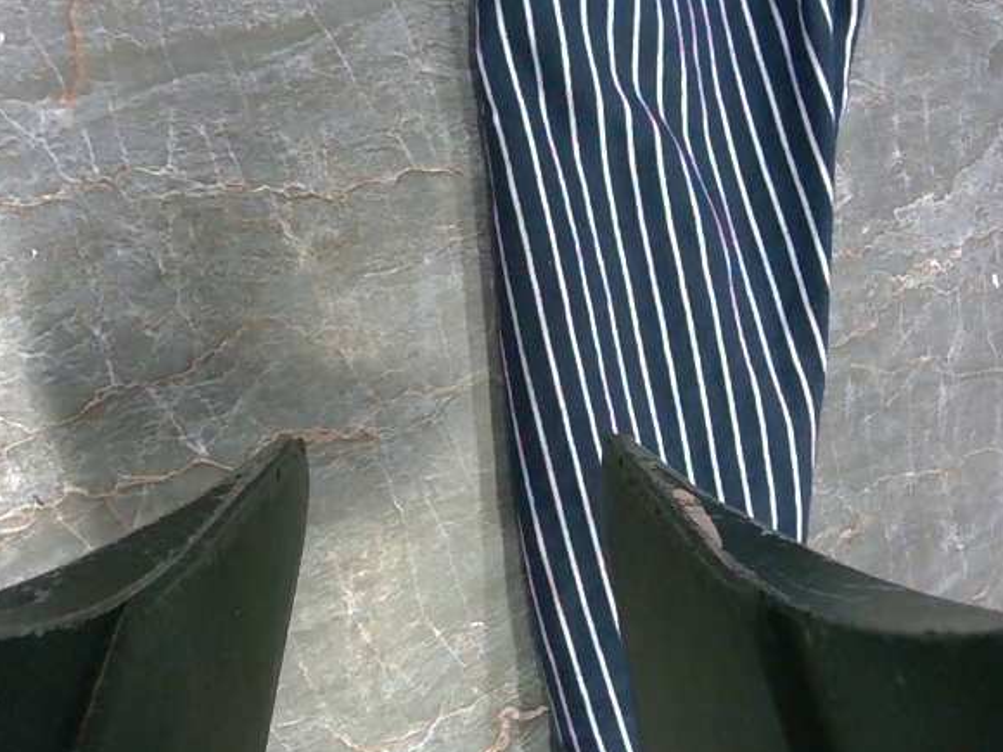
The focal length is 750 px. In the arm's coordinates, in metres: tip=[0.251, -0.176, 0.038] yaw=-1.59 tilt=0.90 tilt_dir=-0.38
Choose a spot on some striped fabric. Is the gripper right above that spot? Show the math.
Striped fabric: at (666, 47)
Spot straight below the gripper: (401, 432)
Gap right in the picture: about 0.058 m
Gap up in the picture: about 0.089 m
Picture right, in the arm's axes = (cos(yaw), sin(yaw)) = (cos(-1.59), sin(-1.59)) = (-0.019, -1.000)
Picture up, in the arm's axes = (-sin(yaw), cos(yaw)) = (1.000, -0.019)
Move = gap right * picture right + gap up * picture up = 0.058 * (-0.019, -1.000) + 0.089 * (1.000, -0.019) = (0.088, -0.060) m
Target = tip + move = (0.251, -0.176) + (0.088, -0.060) = (0.339, -0.236) m
Length of the move = sqrt(0.088^2 + (-0.060)^2) = 0.107 m
Lined up (within 0.02 m)? 0.107 >= 0.02, so no
